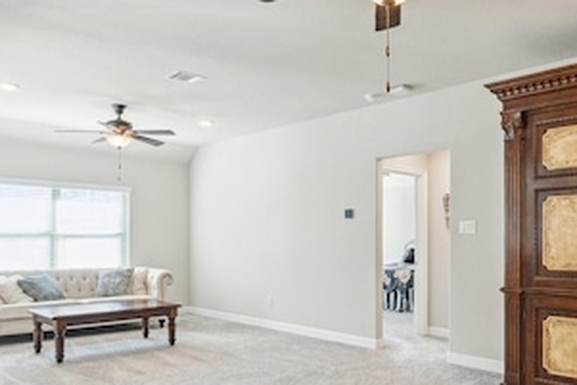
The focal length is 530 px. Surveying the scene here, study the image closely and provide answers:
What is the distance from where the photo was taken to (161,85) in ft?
17.3

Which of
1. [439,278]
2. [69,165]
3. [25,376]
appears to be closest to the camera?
[25,376]

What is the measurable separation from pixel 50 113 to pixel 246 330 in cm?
354

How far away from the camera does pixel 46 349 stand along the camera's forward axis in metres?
5.74

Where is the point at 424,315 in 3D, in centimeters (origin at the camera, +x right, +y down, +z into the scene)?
(173, 157, 647)

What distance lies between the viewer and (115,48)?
4306 mm

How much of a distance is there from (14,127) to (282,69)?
4005mm

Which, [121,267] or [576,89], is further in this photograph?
[121,267]

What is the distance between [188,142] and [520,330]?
5.77 m

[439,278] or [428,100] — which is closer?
[428,100]

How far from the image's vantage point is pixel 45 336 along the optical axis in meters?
6.47

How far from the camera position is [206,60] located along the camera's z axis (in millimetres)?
4549

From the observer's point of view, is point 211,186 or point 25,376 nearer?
point 25,376

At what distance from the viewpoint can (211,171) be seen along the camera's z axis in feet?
27.2

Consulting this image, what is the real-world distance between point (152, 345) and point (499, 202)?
3.96m

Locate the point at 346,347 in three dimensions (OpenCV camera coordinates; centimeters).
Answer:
(65, 175, 571)

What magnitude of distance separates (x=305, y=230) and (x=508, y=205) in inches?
124

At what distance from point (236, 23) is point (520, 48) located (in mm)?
2213

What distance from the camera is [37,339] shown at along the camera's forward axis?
5413mm

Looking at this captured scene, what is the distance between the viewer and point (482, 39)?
3973 mm

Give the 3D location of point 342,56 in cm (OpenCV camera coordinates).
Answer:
(45, -109, 439)

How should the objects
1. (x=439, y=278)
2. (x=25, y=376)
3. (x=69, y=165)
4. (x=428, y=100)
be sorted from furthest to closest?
(x=69, y=165) → (x=439, y=278) → (x=428, y=100) → (x=25, y=376)

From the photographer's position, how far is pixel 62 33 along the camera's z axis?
4.04 m
